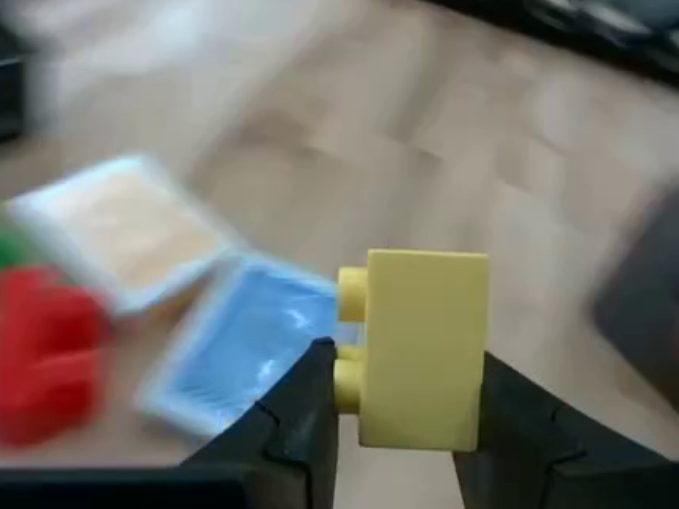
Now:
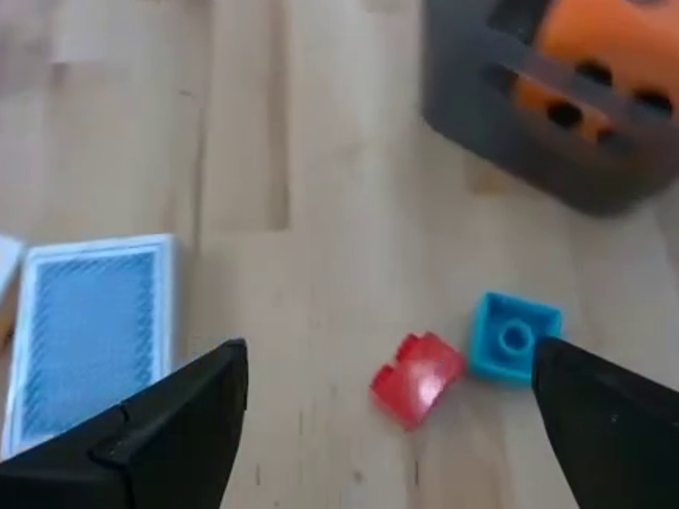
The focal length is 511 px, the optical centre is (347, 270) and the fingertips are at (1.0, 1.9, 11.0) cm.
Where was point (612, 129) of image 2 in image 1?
out of view
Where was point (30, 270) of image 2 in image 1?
[239, 270]
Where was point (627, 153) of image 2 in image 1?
out of view
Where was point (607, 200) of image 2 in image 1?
out of view
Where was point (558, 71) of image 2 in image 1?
out of view
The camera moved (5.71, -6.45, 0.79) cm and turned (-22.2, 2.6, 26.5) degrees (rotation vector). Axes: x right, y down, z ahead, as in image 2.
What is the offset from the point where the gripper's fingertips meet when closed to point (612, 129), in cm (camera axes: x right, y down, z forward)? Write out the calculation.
Same point in image 1: out of view, so can't triangulate
Depth ~ 19.4 cm
Right of the camera = (x - centre x) * depth / focal length = (612 - 347) * 19.4 / 511 = 10.1 cm
Down from the camera = (y - centre y) * depth / focal length = (129 - 270) * 19.4 / 511 = -5.4 cm
From the fingertips = (right, down, depth) - fingertips = (10.1, -5.4, 19.4) - (1.0, 1.9, 11.0) = (9.1, -7.3, 8.4) cm
Would closing now pinch that exact spot? no
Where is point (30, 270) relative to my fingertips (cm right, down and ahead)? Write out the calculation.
Same point in image 1: (239, 270)
Lens distortion: small
With the camera's turn undone = (239, 270) rotated by (22.2, -2.6, -26.5) degrees = (173, 128)
Shift in x = 173 - 30 = 143 px
Pixels from centre = 173 - 347 = -174 px
Depth = (focal length * move right - pixels from centre * move ahead) / shift = (511 * 5.71 - (-174) * 0.79) / 143 = (2917.81 - (-137.46)) / 143 = 3055.27 / 143 = 21.4 cm
Right of the camera = (x - centre x) * depth / focal length = (30 - 347) * 21.4 / 511 = -13.3 cm
Down from the camera = (y - centre y) * depth / focal length = (270 - 270) * 21.4 / 511 = 0.0 cm
From the fingertips = (right, down, depth) - fingertips = (-13.3, 0.0, 21.4) - (1.0, 1.9, 11.0) = (-14.3, -1.9, 10.4) cm
Would closing now pinch that exact spot? no
